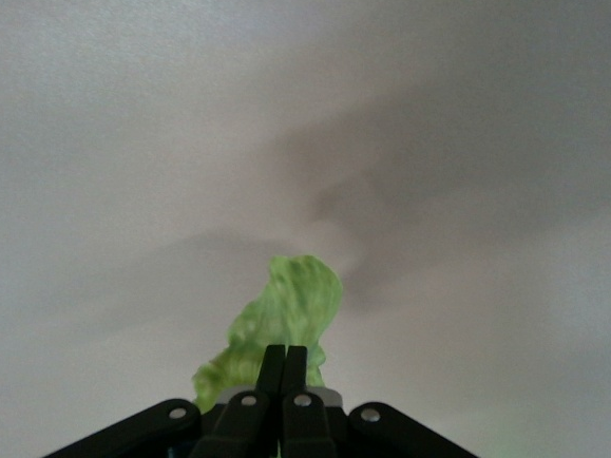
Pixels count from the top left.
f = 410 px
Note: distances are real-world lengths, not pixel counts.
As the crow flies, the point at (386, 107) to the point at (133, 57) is 124 millimeters.
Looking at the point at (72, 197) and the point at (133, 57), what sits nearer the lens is the point at (133, 57).
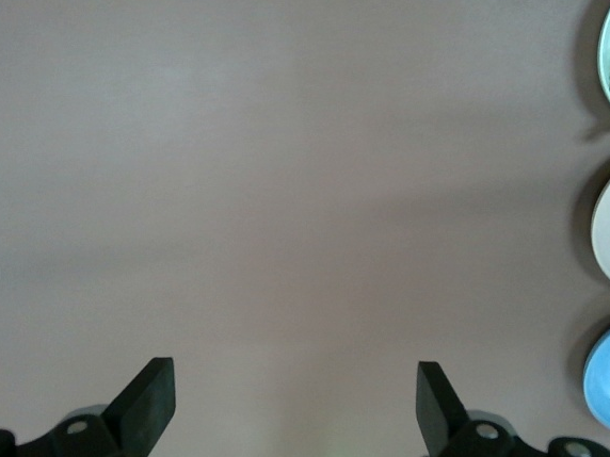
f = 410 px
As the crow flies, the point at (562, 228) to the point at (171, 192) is 487 millimeters.
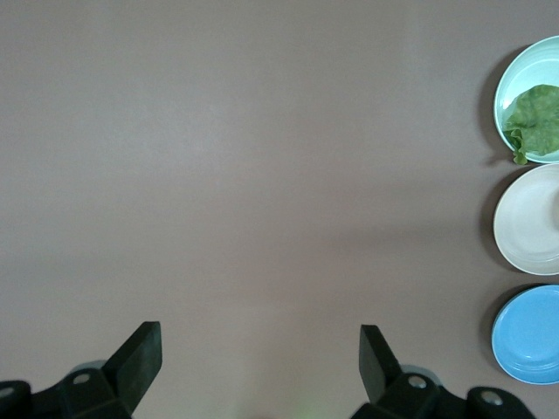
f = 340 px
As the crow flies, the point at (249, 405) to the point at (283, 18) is 718 millimeters.
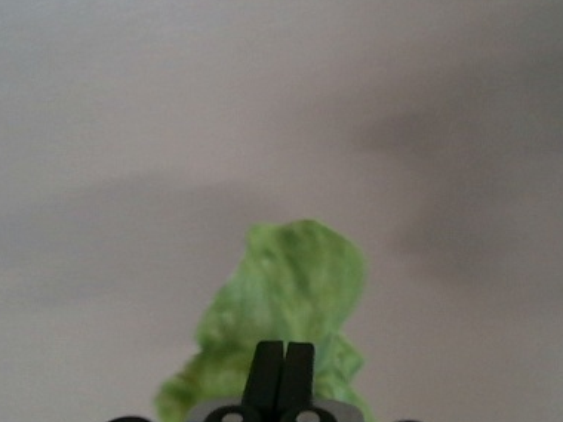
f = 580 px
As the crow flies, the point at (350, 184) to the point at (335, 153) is 19 millimeters.
